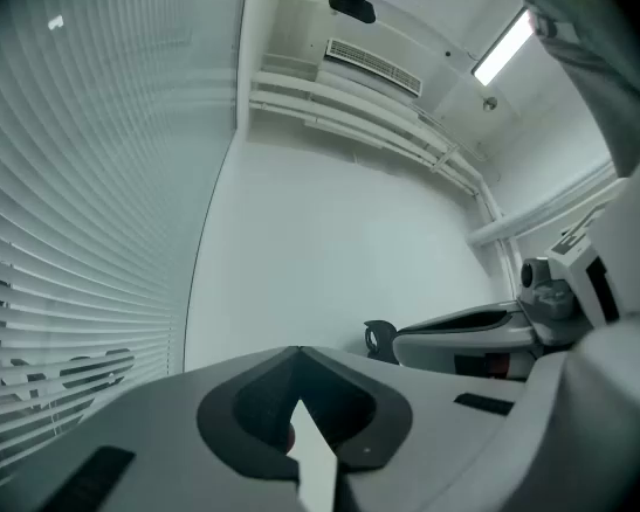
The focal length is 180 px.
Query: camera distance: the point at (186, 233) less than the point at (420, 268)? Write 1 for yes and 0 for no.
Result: 1
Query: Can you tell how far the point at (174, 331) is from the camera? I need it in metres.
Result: 0.50 m
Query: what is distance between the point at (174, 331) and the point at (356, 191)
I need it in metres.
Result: 1.65 m
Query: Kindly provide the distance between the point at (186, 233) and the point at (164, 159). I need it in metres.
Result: 0.30 m
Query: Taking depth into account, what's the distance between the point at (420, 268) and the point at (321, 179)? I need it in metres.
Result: 1.21 m
